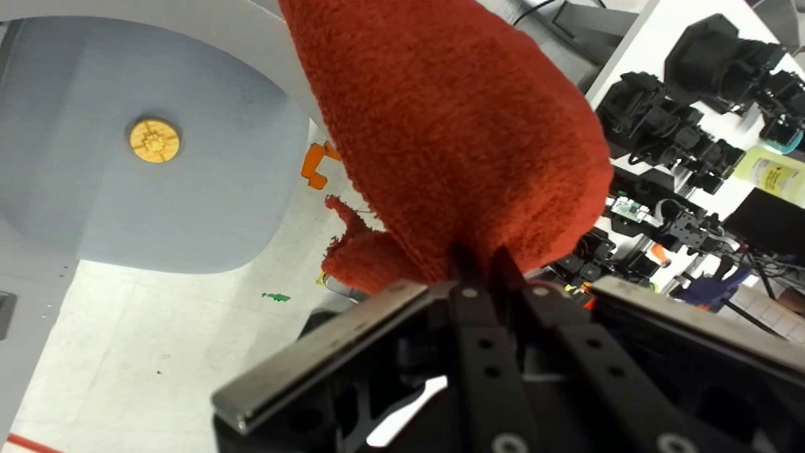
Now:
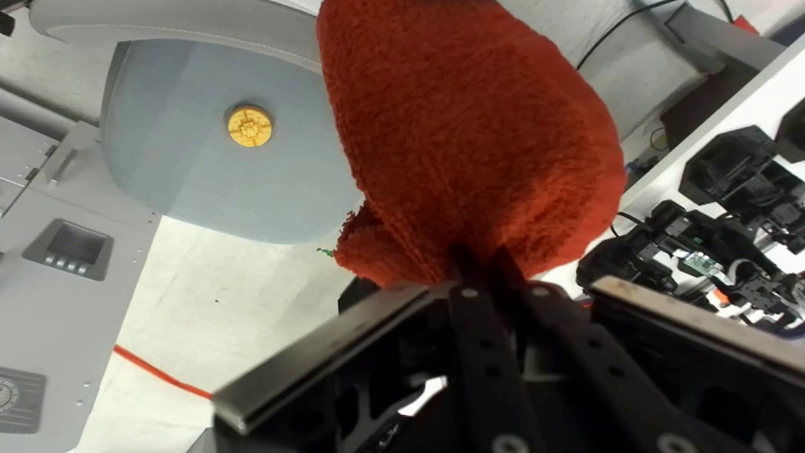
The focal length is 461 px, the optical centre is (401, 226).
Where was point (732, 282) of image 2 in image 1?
[660, 222]
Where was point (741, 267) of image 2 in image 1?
[665, 206]
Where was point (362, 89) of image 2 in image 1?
moved
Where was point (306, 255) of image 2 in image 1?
[251, 303]
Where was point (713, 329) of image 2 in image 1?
on the gripper
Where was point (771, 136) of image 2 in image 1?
[660, 80]
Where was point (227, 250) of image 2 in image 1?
[163, 310]
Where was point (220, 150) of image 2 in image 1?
[125, 169]
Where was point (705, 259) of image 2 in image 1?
[631, 204]
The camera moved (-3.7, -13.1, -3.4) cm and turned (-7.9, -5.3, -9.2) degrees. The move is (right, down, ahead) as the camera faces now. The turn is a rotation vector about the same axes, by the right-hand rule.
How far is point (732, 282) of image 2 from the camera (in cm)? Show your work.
Same point in image 1: (660, 222)
Lens distortion: small
Without the rotation = (660, 222) rotated by (7.9, 5.3, 9.2) degrees = (723, 204)
Disparity in y = 204 - 282 = -78 px
Pixels from centre = 204 - 226 = -22 px
Depth = (focal length × move down - pixels from centre × move ahead) / disparity = (461 × (-13.1) - (-22) × (-3.4)) / (-78) = (-6039.1 - 74.8) / (-78) = -6113.9 / (-78) = 78.4 cm
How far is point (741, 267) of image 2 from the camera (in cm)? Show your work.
Same point in image 1: (665, 206)
Lens distortion: small
Without the rotation = (665, 206) rotated by (7.9, 5.3, 9.2) degrees = (733, 188)
Disparity in y = 188 - 267 = -79 px
Pixels from centre = 188 - 226 = -38 px
Depth = (focal length × move down - pixels from centre × move ahead) / disparity = (461 × (-13.1) - (-38) × (-3.4)) / (-79) = (-6039.1 - 129.2) / (-79) = -6168.3 / (-79) = 78.1 cm
